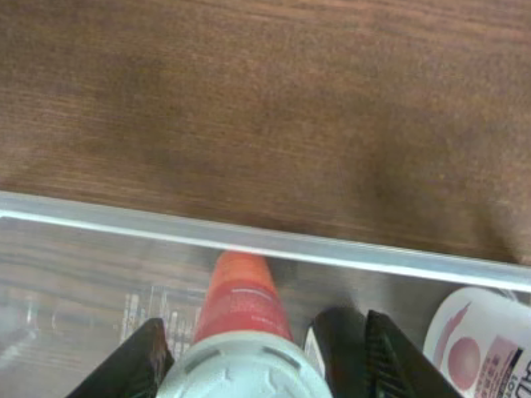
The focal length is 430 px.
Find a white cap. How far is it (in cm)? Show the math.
Position in the image: (244, 380)
Opposite edges: (165, 378), (321, 378)
Span in the image = 321 - 165 = 156 px
True span ~ 2.7 cm
Depth = focal length * true span / span in the image = 430 * 2.7 / 156 = 7.4 cm
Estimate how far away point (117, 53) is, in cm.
22.0
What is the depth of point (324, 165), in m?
0.220
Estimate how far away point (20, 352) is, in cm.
22.0
